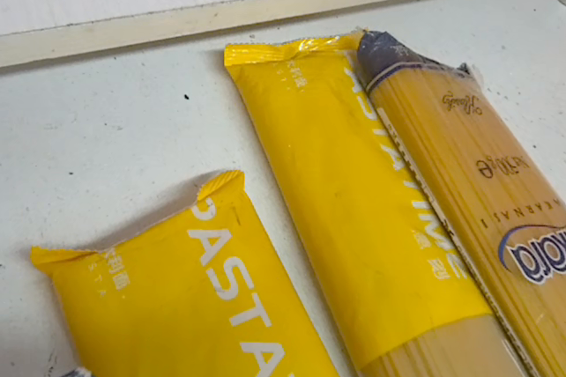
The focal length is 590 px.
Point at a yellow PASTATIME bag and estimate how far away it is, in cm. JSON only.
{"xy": [395, 279], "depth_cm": 23.8}
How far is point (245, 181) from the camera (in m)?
0.265
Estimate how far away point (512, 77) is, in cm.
37.5
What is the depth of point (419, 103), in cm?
28.9
